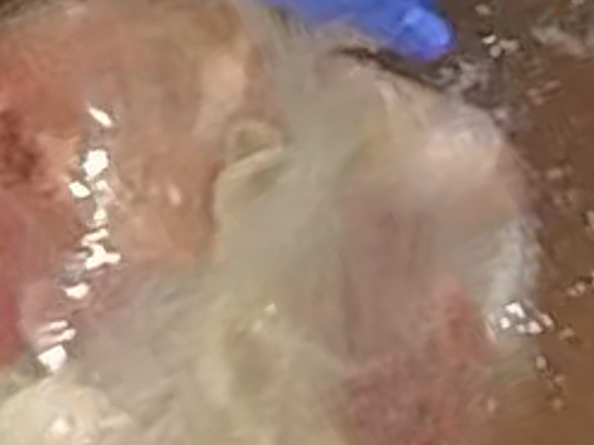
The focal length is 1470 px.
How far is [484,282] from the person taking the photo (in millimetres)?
698

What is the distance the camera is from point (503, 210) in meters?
0.71

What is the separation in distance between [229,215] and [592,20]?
21.4 centimetres

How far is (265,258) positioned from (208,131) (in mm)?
66

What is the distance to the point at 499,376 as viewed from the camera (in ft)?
2.25

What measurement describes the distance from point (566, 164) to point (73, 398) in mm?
262

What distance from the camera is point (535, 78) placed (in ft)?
2.39

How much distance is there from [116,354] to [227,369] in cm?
4.9

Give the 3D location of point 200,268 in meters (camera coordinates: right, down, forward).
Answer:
(-0.042, 0.020, 0.654)

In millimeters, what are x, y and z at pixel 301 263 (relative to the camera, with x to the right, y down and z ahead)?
(2, 18, 651)

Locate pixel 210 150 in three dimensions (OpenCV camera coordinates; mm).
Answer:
(-39, -33, 670)

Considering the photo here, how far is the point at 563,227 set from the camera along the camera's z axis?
710mm

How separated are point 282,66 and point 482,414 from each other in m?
0.19

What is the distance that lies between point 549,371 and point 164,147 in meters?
0.21

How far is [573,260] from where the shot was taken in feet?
2.31

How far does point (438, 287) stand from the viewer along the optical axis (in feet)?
2.26

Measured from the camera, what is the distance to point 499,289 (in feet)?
2.29

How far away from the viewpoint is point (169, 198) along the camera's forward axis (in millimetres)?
663
